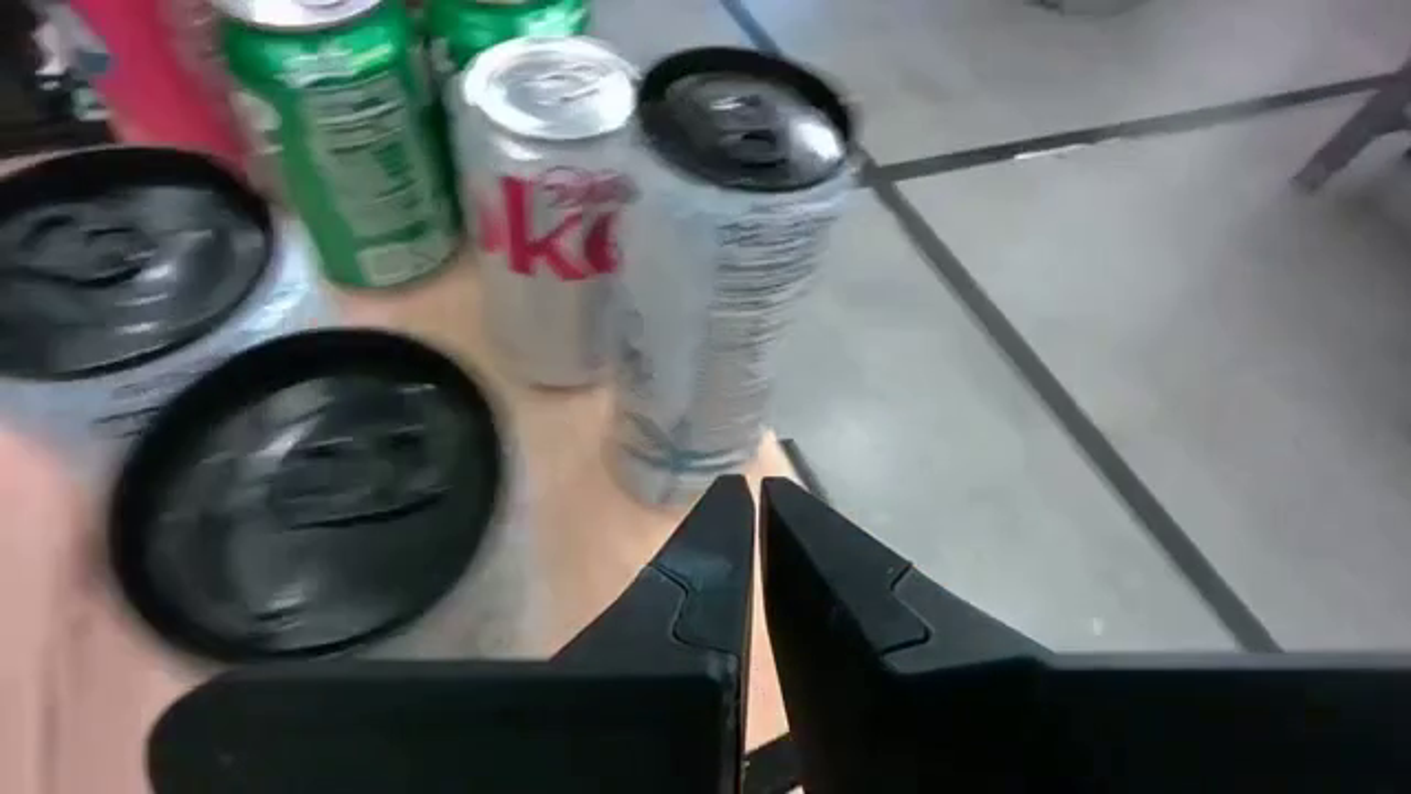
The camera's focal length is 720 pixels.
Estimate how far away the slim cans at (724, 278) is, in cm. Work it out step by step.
Physical size ≈ 4.6 cm
Opposite edges: (623, 267), (805, 288)
Size in the image = √((805 - 623)² + (288 - 267)²) = 183 px
Depth = focal length × physical size / size in the image = 720 × 4.6 / 183 = 18.1 cm
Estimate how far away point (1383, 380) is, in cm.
174.8
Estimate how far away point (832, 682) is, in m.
0.071
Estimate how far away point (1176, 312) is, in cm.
182.0
